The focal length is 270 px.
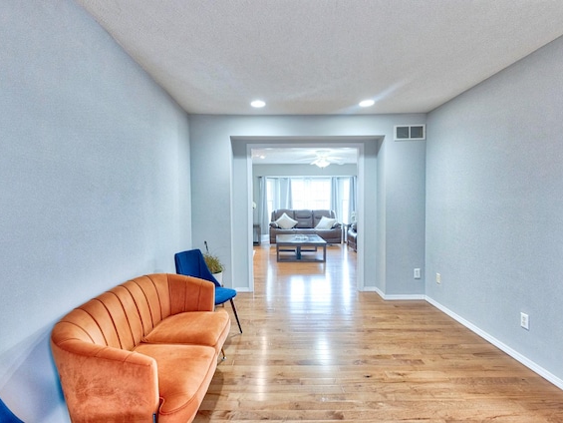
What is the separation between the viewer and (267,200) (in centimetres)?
933

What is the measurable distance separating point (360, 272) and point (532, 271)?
2.11 metres

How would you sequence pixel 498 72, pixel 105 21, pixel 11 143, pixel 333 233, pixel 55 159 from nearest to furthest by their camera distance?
pixel 11 143 → pixel 55 159 → pixel 105 21 → pixel 498 72 → pixel 333 233

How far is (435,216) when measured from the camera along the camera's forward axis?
11.7ft

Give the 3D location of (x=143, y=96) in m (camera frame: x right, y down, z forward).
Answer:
(-1.19, -0.99, 2.29)

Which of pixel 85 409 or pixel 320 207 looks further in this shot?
pixel 320 207

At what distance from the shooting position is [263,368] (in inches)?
86.8

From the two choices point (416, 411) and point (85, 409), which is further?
point (416, 411)

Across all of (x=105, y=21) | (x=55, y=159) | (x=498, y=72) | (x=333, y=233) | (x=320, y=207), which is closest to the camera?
(x=55, y=159)

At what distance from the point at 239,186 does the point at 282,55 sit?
6.90 ft

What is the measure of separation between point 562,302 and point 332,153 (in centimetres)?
547

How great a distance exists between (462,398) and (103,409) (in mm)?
2207

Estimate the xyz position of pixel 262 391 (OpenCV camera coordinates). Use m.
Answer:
(-0.14, 1.28, 1.95)

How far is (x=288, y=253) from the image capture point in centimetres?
702

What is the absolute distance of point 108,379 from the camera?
3.90ft

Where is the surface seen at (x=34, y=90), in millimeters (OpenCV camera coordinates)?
(-1149, -563, 1206)

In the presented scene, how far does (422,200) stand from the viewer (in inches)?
150

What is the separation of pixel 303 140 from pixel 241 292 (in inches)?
94.1

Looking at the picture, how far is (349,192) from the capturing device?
943cm

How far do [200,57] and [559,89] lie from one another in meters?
2.65

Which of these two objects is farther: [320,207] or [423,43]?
[320,207]

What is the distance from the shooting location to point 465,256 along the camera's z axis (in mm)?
3025

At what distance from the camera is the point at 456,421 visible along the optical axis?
174cm
